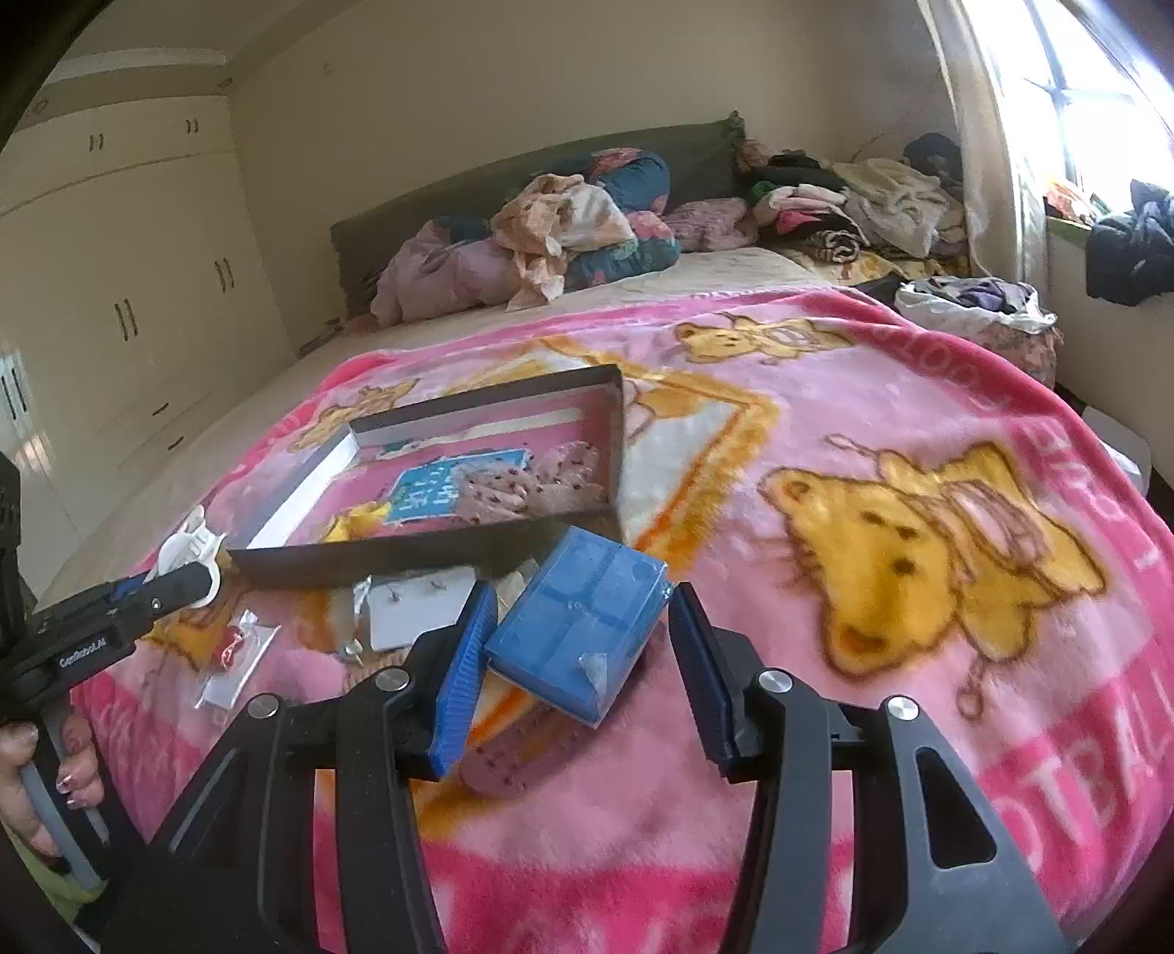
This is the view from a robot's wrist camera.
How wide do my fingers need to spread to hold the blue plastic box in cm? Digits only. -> 3.2
